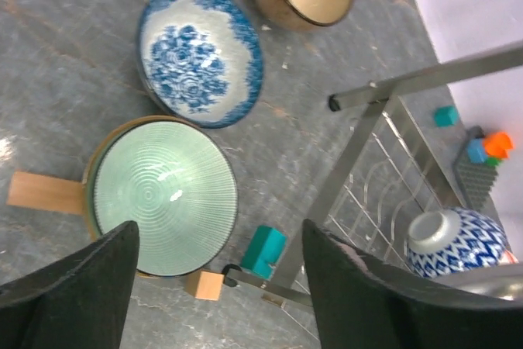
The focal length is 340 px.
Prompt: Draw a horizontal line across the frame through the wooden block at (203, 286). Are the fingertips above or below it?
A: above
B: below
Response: A

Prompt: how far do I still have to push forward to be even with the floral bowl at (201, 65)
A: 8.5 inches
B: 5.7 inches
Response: A

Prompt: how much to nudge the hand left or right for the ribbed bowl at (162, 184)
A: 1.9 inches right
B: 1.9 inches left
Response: B

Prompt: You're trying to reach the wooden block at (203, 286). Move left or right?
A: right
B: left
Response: B

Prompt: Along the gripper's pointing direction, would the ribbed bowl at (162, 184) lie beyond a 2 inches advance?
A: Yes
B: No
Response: A

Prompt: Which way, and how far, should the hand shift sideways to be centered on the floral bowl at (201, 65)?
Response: 0.7 inches left.

